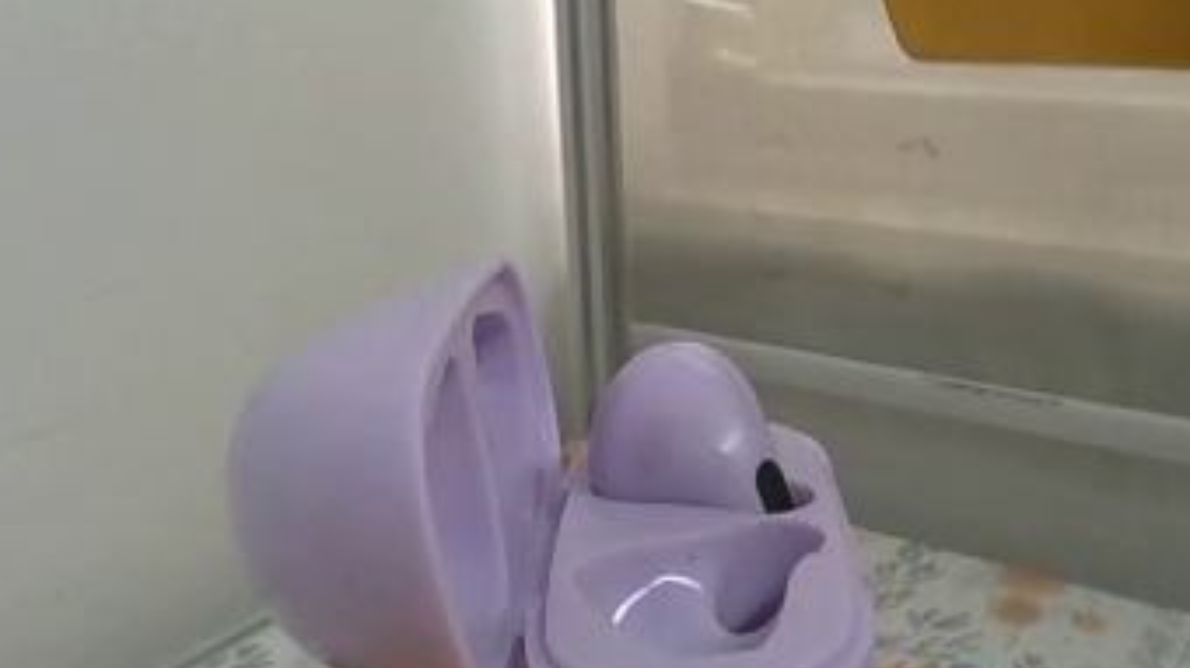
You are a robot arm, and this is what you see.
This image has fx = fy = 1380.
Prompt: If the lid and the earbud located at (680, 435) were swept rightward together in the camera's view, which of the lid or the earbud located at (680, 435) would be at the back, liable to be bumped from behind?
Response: The lid.

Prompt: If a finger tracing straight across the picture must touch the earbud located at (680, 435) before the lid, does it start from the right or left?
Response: Right.

